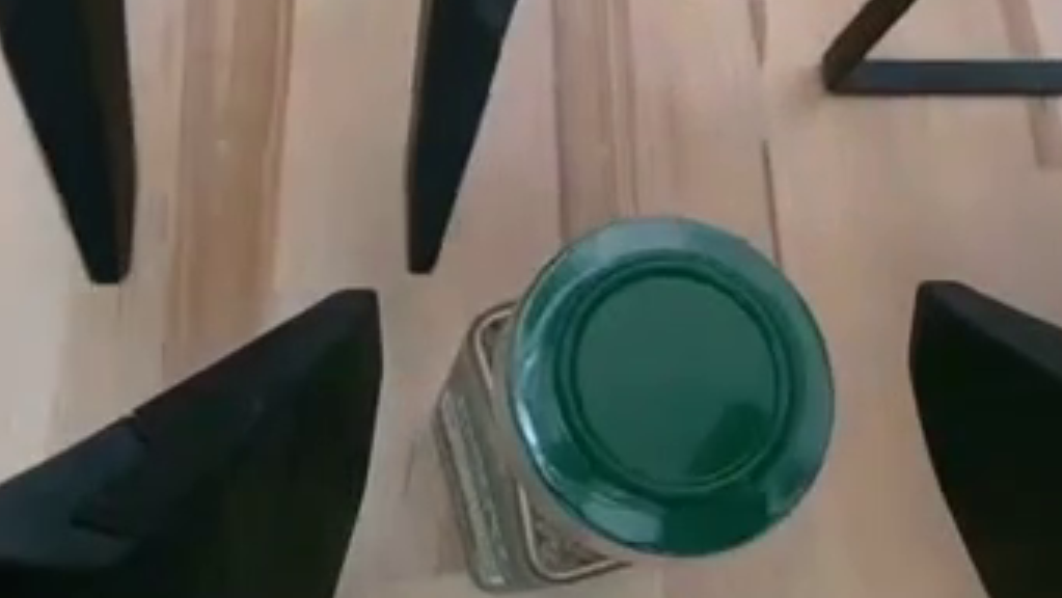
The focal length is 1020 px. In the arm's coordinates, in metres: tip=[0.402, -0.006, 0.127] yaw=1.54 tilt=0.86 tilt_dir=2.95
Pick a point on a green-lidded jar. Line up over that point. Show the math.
Green-lidded jar: pixel (640, 400)
Spot straight below the gripper: (604, 391)
Gap right in the picture ≈ 0.005 m
Gap up in the picture ≈ -0.001 m
Picture right, in the arm's axes = (cos(yaw), sin(yaw)) = (cos(1.54), sin(1.54)) = (0.031, 1.000)
Picture up, in the arm's axes = (-sin(yaw), cos(yaw)) = (-1.000, 0.031)
Move = gap right * picture right + gap up * picture up = 0.005 * (0.031, 1.000) + (-0.001) * (-1.000, 0.031) = (0.001, 0.005) m
Goal = tip + move = (0.402, -0.006) + (0.001, 0.005) = (0.403, -0.001) m
Length of the move = sqrt(0.001^2 + 0.005^2) = 0.005 m
Lined up already (within 0.02 m)? 0.005 < 0.02, so yes
